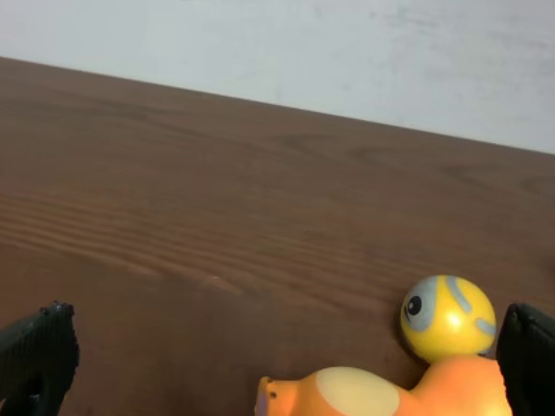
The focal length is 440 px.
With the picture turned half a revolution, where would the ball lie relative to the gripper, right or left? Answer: Left
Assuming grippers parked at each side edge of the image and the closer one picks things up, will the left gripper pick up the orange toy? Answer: No
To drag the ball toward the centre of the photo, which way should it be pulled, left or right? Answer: Left
